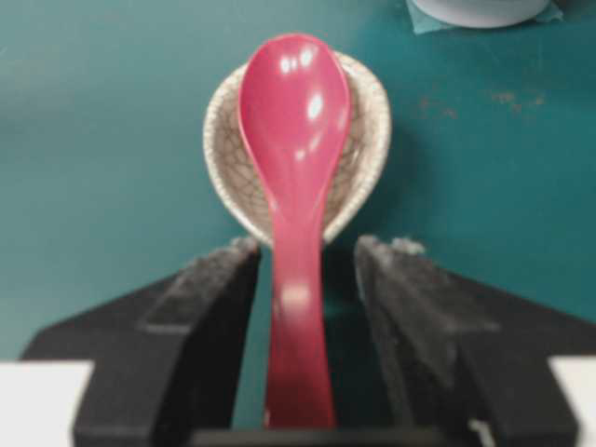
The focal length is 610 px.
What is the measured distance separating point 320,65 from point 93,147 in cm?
10.3

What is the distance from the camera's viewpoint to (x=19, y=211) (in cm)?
23.7

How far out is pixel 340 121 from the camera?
0.224 metres

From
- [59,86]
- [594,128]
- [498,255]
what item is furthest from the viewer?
[59,86]

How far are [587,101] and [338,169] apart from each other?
0.372 feet

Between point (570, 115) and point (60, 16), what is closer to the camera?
point (570, 115)

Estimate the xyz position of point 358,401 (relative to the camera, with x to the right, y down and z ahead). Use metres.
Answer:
(0.020, 0.052, 0.186)

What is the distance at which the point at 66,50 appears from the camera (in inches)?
12.20

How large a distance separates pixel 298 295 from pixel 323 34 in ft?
0.539

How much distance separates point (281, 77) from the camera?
0.237 m

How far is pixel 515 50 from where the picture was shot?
0.277 metres

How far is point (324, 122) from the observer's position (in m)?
0.228

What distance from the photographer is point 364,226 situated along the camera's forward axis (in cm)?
22.0

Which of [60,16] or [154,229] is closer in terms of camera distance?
[154,229]

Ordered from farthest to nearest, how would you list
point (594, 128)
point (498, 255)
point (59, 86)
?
point (59, 86)
point (594, 128)
point (498, 255)

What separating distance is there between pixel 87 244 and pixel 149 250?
0.080 feet

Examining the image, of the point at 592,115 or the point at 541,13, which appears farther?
the point at 541,13

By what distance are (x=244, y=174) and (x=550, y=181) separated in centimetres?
11.4

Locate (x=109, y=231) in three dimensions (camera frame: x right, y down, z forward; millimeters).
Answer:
(-69, -1, 225)

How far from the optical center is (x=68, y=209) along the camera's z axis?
0.235 m

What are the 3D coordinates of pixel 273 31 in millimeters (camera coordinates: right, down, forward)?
(-10, -101, 303)

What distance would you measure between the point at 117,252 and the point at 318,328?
0.084 metres

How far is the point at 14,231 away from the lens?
23.0cm
